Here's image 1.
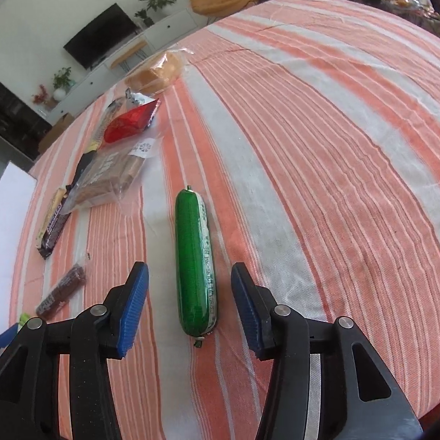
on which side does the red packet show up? Left.
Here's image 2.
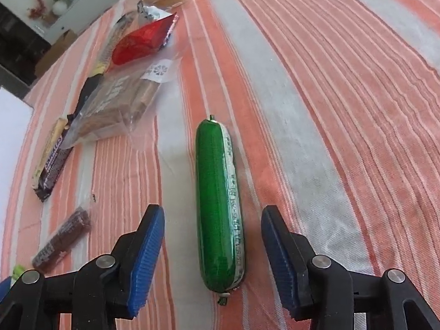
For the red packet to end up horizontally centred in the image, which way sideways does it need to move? Right.
